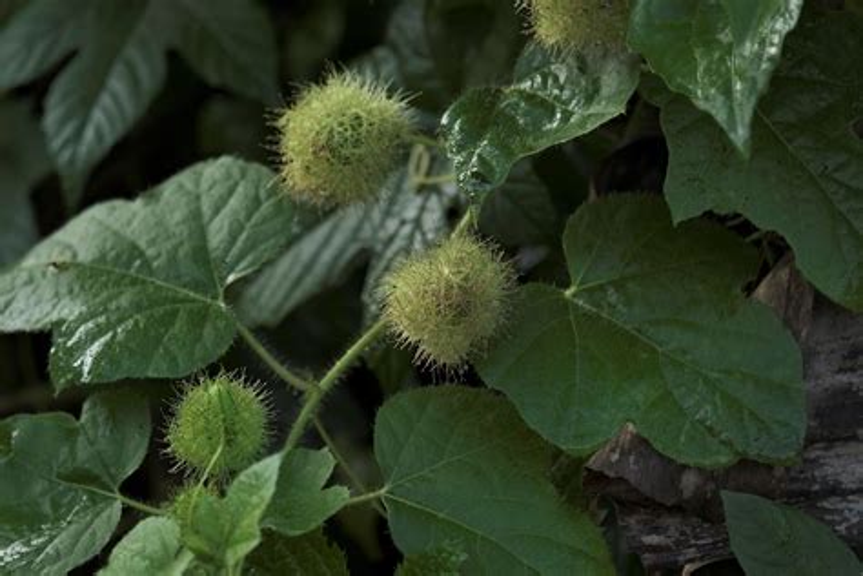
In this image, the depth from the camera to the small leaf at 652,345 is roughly 546mm.
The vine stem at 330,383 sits 571mm from the camera.
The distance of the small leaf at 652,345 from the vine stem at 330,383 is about 81mm.
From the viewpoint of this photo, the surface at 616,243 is 564mm away.
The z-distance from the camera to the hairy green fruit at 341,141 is 564mm.
